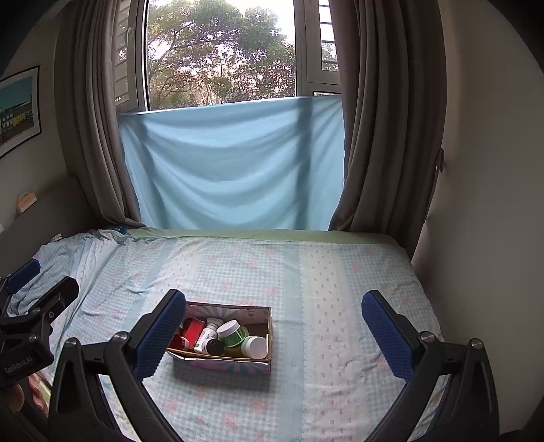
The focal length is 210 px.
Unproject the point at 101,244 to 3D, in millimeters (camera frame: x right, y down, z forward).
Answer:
(-917, 64, 838)

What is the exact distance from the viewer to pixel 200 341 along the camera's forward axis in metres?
0.528

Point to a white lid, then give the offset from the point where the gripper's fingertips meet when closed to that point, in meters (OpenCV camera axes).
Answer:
[230,329], offset (-0.116, 0.226, 0.388)

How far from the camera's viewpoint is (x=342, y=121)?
2.844 ft

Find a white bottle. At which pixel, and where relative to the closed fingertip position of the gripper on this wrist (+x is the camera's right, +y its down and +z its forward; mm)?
[207,335], offset (-193, 268, 417)

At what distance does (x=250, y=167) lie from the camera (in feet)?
3.435

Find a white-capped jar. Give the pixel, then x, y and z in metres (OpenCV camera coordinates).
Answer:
(253, 347), at (-0.050, 0.305, 0.496)

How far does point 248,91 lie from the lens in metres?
0.850

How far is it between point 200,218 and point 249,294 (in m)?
0.717

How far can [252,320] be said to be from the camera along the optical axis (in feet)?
1.985

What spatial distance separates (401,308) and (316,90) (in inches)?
39.12

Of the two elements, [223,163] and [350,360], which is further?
[223,163]

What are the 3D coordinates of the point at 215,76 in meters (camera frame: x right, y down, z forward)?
(-0.287, -0.785, 0.801)

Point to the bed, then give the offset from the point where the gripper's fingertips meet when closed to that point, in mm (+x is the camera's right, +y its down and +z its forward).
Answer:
(340, 272), offset (264, 118, 647)

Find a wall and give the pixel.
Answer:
[476,238]

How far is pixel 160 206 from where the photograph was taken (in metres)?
1.228

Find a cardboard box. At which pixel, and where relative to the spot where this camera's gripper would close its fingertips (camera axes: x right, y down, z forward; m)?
(221, 366), offset (-0.142, 0.329, 0.348)

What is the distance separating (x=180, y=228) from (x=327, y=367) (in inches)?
47.39

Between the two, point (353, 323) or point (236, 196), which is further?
point (236, 196)

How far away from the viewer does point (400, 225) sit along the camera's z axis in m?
0.954

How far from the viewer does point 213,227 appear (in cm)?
128.3

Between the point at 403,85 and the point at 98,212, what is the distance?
1730mm

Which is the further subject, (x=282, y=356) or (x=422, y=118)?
(x=422, y=118)
